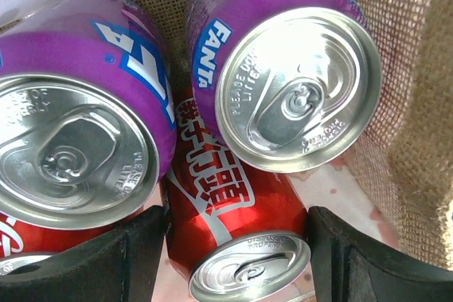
the purple Fanta can at 287,72 offset left or right = 0.02 metres to the right
the purple Fanta can at 287,72 depth estimate = 0.09 metres
